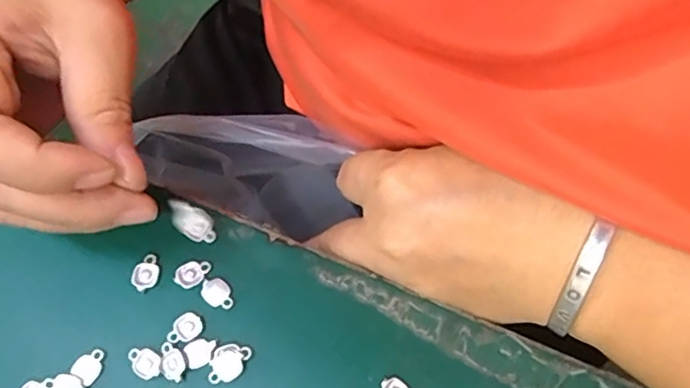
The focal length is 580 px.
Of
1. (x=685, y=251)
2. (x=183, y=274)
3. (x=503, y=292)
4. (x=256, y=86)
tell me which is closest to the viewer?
(x=685, y=251)

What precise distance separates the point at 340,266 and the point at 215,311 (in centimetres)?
5.1

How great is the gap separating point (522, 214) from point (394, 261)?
0.050m

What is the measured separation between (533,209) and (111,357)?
0.161m

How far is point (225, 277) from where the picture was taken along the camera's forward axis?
22.8cm

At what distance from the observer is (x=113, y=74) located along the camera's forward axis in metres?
0.197

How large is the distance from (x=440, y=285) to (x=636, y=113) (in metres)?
0.090

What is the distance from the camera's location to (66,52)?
192 mm

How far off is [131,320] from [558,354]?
16.2cm

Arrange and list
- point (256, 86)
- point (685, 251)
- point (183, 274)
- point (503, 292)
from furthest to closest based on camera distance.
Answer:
point (256, 86) → point (183, 274) → point (503, 292) → point (685, 251)

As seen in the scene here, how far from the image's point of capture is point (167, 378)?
0.695 feet

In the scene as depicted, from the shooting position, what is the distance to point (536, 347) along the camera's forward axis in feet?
0.711

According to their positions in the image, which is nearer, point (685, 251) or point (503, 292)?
point (685, 251)

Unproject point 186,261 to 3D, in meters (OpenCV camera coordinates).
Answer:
(-0.062, 0.027, 0.229)

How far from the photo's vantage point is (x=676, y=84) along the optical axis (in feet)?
0.514

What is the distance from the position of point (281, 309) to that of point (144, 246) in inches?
2.39

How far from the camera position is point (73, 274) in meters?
0.228

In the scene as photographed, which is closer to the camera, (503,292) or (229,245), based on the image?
(503,292)

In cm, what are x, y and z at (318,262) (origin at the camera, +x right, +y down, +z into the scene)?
(-1.0, 2.7, 23.1)

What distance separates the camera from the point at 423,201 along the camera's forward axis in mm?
205

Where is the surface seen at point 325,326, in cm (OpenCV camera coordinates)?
(-0.7, 5.0, 22.0)

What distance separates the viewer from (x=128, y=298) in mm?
225

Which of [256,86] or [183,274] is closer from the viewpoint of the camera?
[183,274]
